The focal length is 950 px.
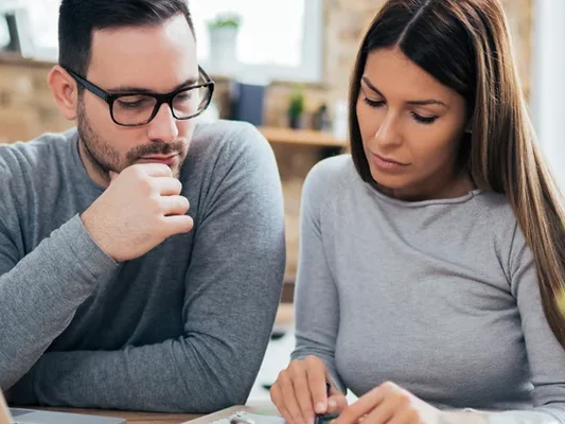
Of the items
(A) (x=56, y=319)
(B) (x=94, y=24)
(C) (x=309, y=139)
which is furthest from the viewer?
(C) (x=309, y=139)

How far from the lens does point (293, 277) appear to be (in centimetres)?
322

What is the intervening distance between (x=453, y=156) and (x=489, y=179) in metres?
0.08

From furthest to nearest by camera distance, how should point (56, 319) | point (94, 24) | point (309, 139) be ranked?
1. point (309, 139)
2. point (94, 24)
3. point (56, 319)

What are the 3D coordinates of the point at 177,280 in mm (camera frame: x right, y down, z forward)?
(-159, 104, 1438)

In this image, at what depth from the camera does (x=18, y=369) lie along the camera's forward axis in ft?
3.96

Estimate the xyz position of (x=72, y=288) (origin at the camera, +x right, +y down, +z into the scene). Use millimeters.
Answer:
(-260, 95, 1165)

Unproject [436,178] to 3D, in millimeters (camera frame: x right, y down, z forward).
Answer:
(224, -49, 1411)

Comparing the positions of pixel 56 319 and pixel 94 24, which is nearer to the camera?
pixel 56 319

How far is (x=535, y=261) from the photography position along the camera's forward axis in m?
1.22

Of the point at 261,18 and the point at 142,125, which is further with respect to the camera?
the point at 261,18

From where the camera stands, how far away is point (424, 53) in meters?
1.24

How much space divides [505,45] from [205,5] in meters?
2.51

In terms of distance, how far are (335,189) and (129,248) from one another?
0.43 m

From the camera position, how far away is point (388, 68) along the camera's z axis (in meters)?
1.27

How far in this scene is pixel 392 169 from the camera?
1.32 m

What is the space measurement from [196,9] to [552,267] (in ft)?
8.75

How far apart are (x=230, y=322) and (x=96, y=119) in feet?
1.22

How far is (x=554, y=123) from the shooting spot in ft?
11.7

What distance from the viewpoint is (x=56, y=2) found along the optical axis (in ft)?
11.5

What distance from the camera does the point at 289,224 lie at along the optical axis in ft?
11.8

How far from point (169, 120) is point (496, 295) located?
0.52 metres

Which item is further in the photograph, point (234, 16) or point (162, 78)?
point (234, 16)
